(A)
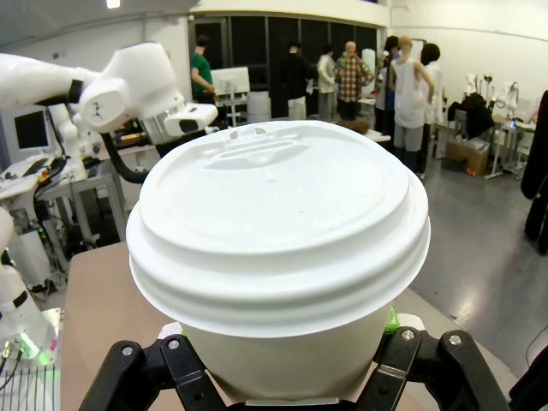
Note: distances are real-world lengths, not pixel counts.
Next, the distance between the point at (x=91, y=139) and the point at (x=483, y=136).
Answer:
approximately 508 centimeters
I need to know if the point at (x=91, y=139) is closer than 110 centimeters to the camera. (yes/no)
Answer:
no
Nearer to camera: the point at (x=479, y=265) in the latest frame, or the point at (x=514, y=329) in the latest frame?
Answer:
the point at (x=514, y=329) in the latest frame
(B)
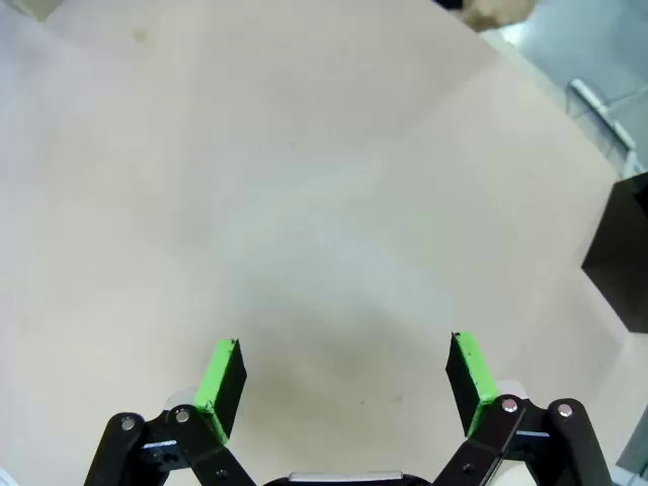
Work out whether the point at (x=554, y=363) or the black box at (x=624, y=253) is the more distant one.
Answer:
the point at (x=554, y=363)
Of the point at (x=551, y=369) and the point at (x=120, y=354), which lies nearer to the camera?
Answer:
the point at (x=120, y=354)
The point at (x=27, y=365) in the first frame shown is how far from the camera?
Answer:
approximately 59 centimeters
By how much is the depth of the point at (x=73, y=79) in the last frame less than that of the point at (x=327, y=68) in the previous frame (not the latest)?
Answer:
470 centimeters
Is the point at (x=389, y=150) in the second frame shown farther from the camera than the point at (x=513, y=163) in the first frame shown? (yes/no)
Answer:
no
